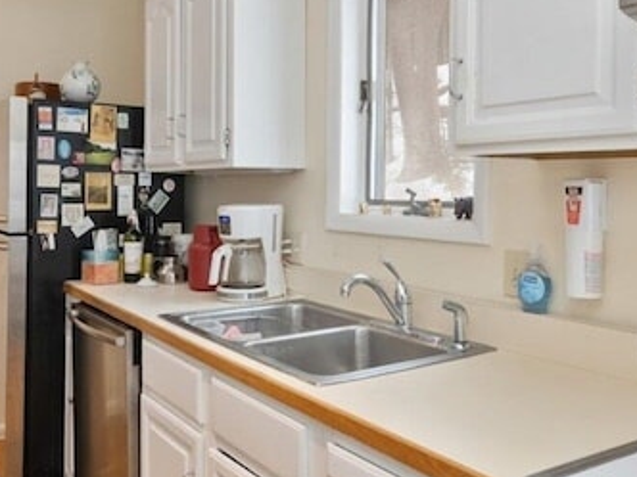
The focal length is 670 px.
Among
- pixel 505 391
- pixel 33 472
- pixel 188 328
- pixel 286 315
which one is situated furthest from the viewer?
pixel 33 472

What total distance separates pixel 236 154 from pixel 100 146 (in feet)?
2.58

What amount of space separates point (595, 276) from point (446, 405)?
485 mm

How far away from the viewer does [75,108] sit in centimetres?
260

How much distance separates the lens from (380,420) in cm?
117

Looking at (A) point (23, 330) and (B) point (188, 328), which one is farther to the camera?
(A) point (23, 330)

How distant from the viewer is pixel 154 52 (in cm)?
270

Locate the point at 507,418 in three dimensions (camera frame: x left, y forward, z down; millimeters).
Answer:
(-314, 1199, 302)

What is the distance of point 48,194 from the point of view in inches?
100

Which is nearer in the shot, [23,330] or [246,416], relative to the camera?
[246,416]

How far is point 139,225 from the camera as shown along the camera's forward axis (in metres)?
2.86

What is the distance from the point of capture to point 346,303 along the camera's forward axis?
213 cm

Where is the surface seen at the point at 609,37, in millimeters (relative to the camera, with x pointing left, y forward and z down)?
(-475, 1152, -335)

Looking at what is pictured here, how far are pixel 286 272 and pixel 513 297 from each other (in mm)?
894

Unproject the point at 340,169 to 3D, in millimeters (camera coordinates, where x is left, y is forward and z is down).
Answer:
(-66, 2216, -229)

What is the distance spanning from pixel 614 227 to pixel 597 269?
3.8 inches

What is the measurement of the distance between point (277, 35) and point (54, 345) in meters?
1.47

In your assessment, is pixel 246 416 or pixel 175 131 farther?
pixel 175 131

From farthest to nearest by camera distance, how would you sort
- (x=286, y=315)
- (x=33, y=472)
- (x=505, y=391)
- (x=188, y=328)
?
(x=33, y=472) → (x=286, y=315) → (x=188, y=328) → (x=505, y=391)

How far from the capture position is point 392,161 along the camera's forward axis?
2.21 metres

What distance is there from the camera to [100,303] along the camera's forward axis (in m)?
2.25

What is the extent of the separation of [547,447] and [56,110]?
2.16 m

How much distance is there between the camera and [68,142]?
2.58m
